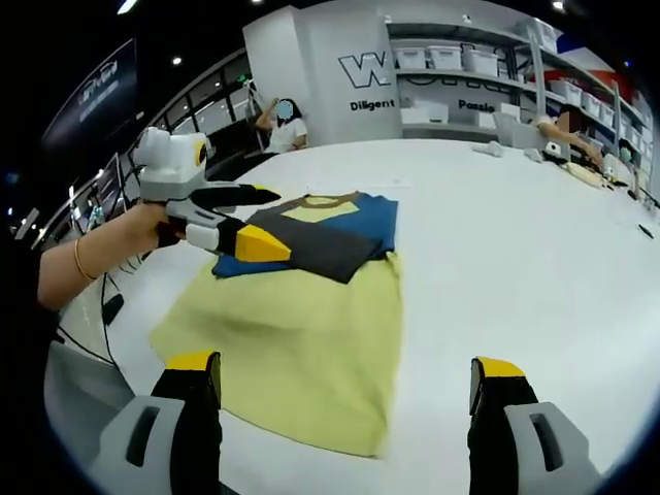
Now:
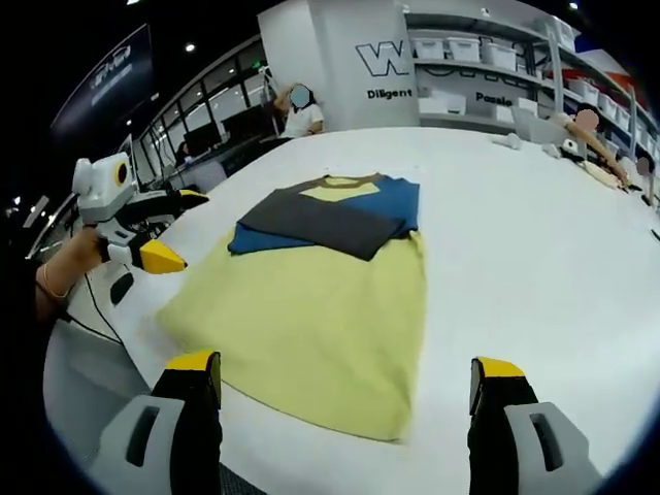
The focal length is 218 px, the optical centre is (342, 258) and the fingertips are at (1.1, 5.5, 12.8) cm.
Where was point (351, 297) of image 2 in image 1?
[329, 320]
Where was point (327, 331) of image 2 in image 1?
[307, 354]
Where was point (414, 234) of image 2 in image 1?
[390, 255]
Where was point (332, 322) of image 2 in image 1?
[311, 345]
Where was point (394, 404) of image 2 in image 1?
[371, 423]
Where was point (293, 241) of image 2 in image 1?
[273, 265]
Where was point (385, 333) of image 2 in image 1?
[362, 355]
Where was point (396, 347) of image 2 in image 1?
[373, 367]
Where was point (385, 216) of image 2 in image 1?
[363, 236]
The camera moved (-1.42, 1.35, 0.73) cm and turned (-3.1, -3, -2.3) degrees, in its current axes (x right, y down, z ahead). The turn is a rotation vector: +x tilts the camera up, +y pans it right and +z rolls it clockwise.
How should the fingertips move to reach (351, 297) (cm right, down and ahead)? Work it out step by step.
In image 1: (329, 320)
Lens distortion: small
Corrected for the turn = (329, 320) rotated by (3.1, 3, 2.3) degrees = (338, 307)
Shift in x = 338 - 351 = -13 px
Pixels from centre = 338 - 342 = -4 px
Depth = (focal length * move right - pixels from centre * move ahead) / shift = (218 * (-1.42) - (-4) * 0.73) / (-13) = (-309.56 - (-2.92)) / (-13) = -306.64 / (-13) = 23.6 cm
Right of the camera = (x - centre x) * depth / focal length = (351 - 342) * 23.6 / 218 = 1.0 cm
Down from the camera = (y - centre y) * depth / focal length = (297 - 258) * 23.6 / 218 = 4.2 cm
Offset = (right, down, depth) - fingertips = (1.0, 4.2, 23.6) - (1.1, 5.5, 12.8) = (-0.1, -1.3, 10.8) cm
If I closed now, would that point be between the fingertips? no
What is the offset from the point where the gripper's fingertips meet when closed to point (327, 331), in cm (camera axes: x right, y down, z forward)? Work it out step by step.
In image 1: (307, 354)
Lens distortion: too large to triangulate
Estimated depth ≈ 20.3 cm
Right of the camera ≈ -1.4 cm
Down from the camera ≈ 7.1 cm
Offset = (right, down, depth) - fingertips = (-1.4, 7.1, 20.3) - (1.1, 5.5, 12.8) = (-2.5, 1.6, 7.5) cm
If I closed now, would that point be between the fingertips? no
